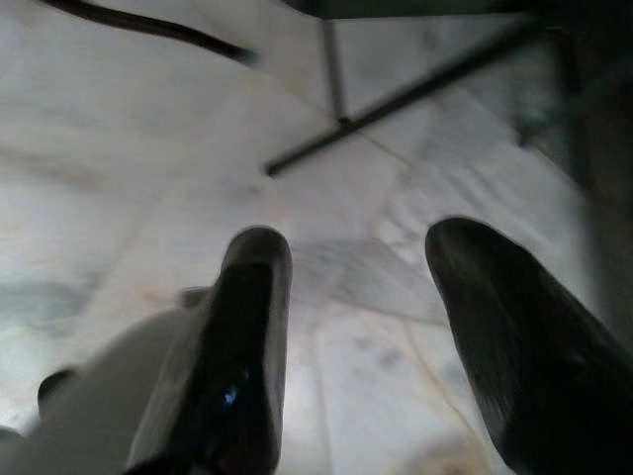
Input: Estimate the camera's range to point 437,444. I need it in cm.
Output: 65.1 cm
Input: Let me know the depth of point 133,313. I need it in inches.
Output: 24.4 in
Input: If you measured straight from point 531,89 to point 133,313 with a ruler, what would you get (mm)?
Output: 784 mm
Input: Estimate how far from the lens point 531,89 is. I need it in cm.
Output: 72.3 cm
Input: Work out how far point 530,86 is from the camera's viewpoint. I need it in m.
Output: 0.723 m
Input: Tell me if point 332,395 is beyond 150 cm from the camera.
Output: no
